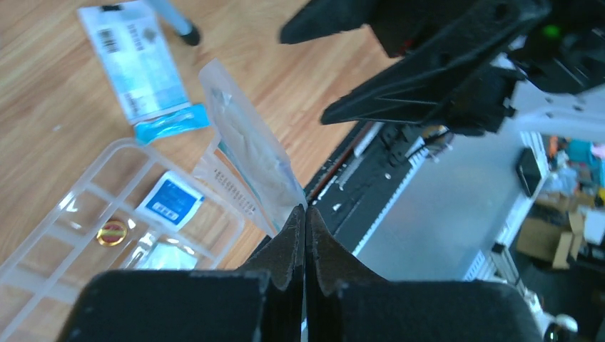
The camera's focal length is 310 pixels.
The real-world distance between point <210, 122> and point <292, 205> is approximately twenty-two centimetres.
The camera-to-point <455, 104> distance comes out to forty-one centimetres.
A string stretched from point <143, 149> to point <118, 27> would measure eleven centimetres.
